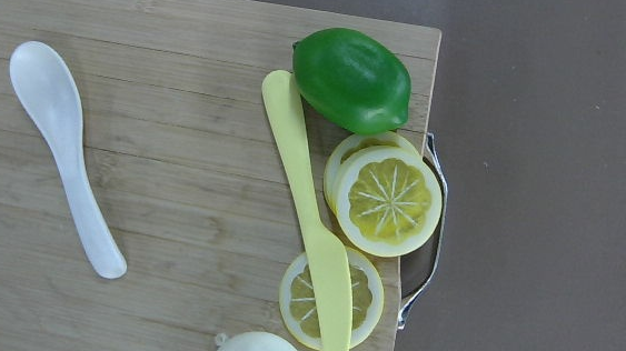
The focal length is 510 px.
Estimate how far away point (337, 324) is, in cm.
28.3
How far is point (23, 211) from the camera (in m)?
0.316
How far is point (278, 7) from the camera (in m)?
0.322
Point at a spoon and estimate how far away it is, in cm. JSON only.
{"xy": [45, 88], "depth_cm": 31.0}
